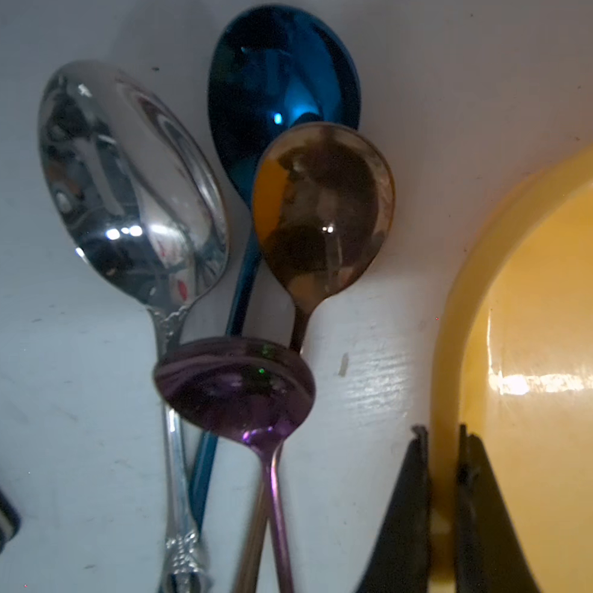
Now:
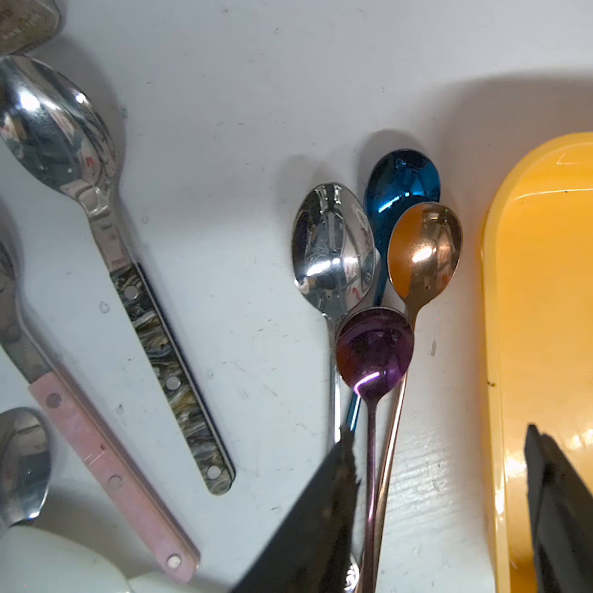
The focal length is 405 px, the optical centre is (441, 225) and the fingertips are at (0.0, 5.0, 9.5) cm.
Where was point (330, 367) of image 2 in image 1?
[161, 395]
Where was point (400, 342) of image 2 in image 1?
[283, 390]
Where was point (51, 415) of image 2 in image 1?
out of view
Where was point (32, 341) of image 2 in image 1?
out of view
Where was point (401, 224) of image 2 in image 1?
[268, 167]
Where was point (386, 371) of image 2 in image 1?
[261, 429]
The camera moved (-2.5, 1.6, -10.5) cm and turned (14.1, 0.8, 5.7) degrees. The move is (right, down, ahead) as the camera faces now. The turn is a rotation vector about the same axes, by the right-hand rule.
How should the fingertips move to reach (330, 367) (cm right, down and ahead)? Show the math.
Match in image 1: (161, 395)
Lens distortion: small
Without the rotation = (161, 395) rotated by (-14.1, -0.8, -5.7) degrees = (132, 566)
Disparity in y = 566 - 367 = 199 px
Pixels from centre = 566 - 225 = 341 px
Depth = (focal length * move down - pixels from centre * move ahead) / disparity = (405 * 1.6 - 341 * (-10.5)) / 199 = (648 - (-3580.5)) / 199 = 4228.5 / 199 = 21.2 cm
Right of the camera: about -5.8 cm
Down from the camera: about 7.0 cm
From the fingertips = (right, down, depth) - fingertips = (-5.8, 7.0, 21.2) - (0.0, 5.0, 9.5) = (-5.8, 2.0, 11.7) cm
Between the fingers? no
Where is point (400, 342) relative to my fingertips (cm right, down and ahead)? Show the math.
Match in image 1: (283, 390)
Lens distortion: small
Without the rotation = (283, 390) rotated by (-14.1, -0.8, -5.7) degrees = (277, 542)
Disparity in y = 542 - 342 = 200 px
Pixels from centre = 542 - 225 = 317 px
Depth = (focal length * move down - pixels from centre * move ahead) / disparity = (405 * 1.6 - 317 * (-10.5)) / 200 = (648 - (-3328.5)) / 200 = 3976.5 / 200 = 19.9 cm
Right of the camera: about -2.0 cm
Down from the camera: about 5.4 cm
From the fingertips = (right, down, depth) - fingertips = (-2.0, 5.4, 19.9) - (0.0, 5.0, 9.5) = (-2.0, 0.4, 10.4) cm
Between the fingers? no
